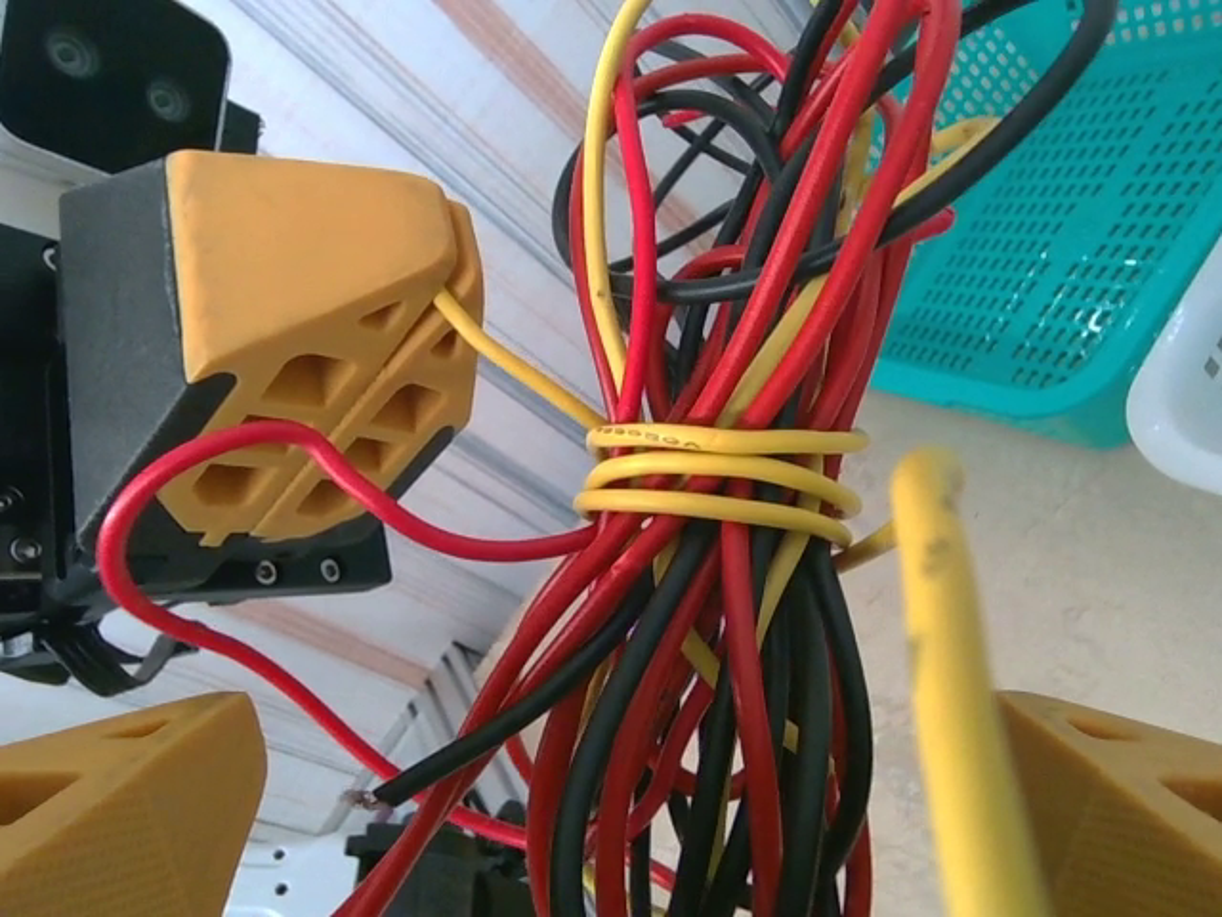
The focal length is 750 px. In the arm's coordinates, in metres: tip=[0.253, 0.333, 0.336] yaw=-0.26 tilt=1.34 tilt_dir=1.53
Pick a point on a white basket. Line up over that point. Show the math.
White basket: at (1177, 386)
Going straight down, the gripper lands at: (612, 725)
Gap right in the picture ≈ 0.093 m
Gap up in the picture ≈ 0.178 m
Picture right, in the arm's axes = (cos(yaw), sin(yaw)) = (cos(-0.26), sin(-0.26)) = (0.966, -0.257)
Picture up, in the arm's axes = (-sin(yaw), cos(yaw)) = (0.257, 0.966)
Move = gap right * picture right + gap up * picture up = 0.093 * (0.966, -0.257) + 0.178 * (0.257, 0.966) = (0.136, 0.148) m
Target = tip + move = (0.253, 0.333) + (0.136, 0.148) = (0.389, 0.481) m
Distance to move = sqrt(0.136^2 + 0.148^2) = 0.201 m
Lined up to begin with (within 0.02 m)? 0.201 >= 0.02, so no
